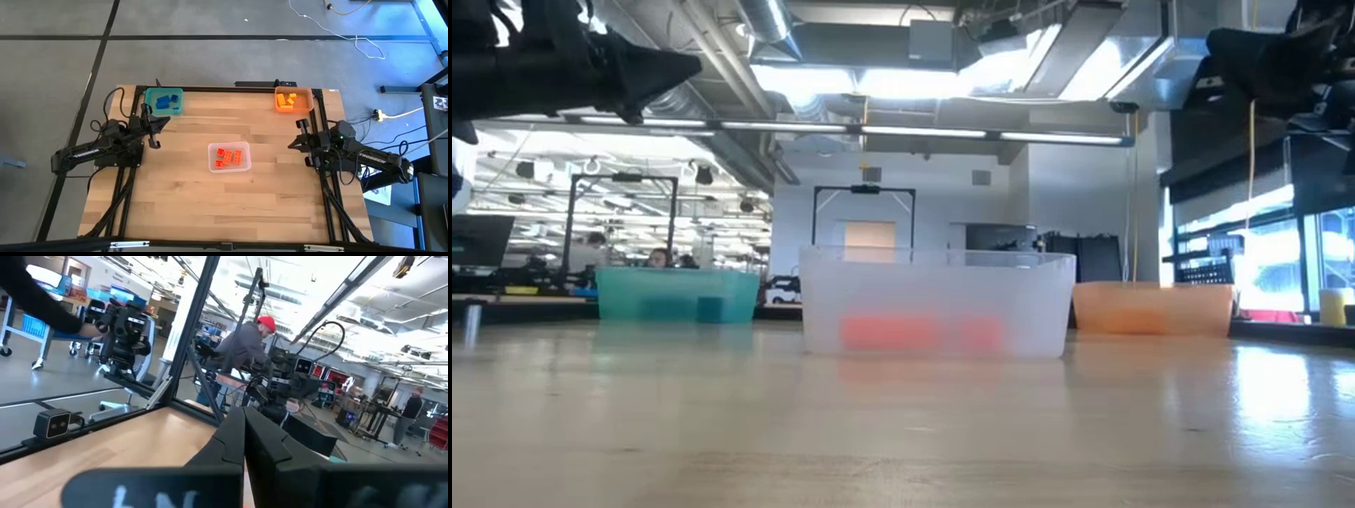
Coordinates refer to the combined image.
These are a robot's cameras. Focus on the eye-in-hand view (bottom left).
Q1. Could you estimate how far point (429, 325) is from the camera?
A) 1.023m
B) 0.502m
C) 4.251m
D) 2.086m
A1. C

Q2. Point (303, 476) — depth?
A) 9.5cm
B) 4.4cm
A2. B

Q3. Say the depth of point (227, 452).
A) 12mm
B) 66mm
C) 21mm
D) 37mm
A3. B

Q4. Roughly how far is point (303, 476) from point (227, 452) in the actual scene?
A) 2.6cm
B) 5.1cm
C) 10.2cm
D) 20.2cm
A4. A

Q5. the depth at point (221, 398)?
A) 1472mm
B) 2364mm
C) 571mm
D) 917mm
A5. B

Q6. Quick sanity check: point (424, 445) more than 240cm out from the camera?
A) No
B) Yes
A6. B

